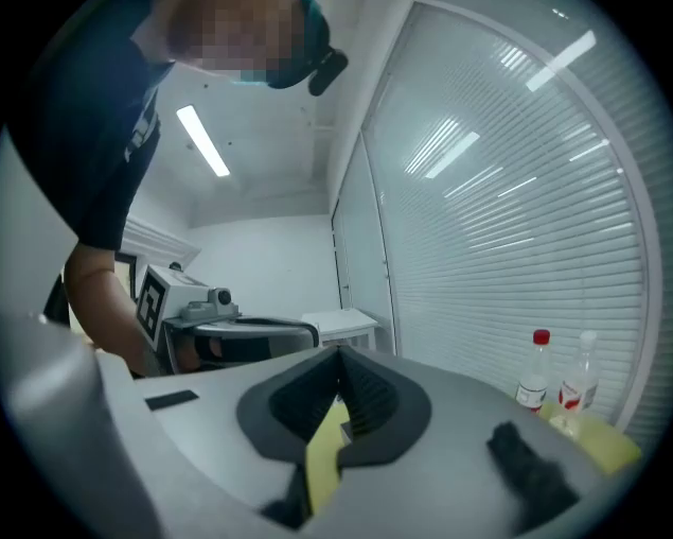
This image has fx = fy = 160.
Input: Less than 1.3 ft between the lens and pixel (405,157)?
A: Yes
B: No
Output: B: No
Input: Of pixel (271,211) and pixel (372,297), which sits deeper in the scene?
A: pixel (271,211)
B: pixel (372,297)
Output: A: pixel (271,211)
Input: How much distance lies between pixel (413,163) and pixel (271,211), point to point?
A: 5.4 ft
B: 1.4 ft
C: 10.6 ft
D: 2.7 ft
Output: C: 10.6 ft
